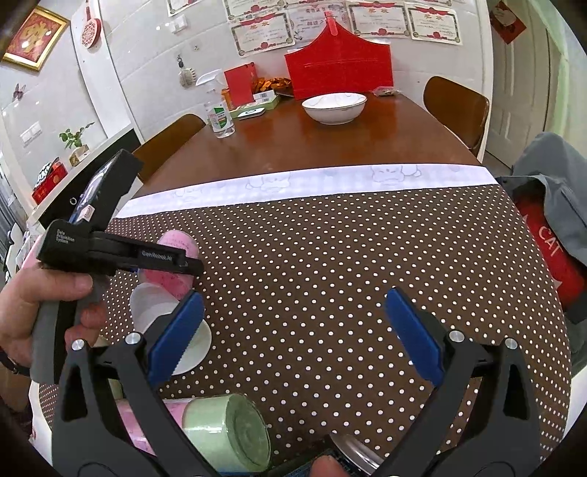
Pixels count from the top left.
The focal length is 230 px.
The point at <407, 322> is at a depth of 8.5 centimeters.
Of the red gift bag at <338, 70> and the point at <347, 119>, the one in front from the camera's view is the point at <347, 119>.
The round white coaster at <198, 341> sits 18.5 centimeters from the camera.
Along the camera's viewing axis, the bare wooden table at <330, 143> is 44.4 centimeters out.
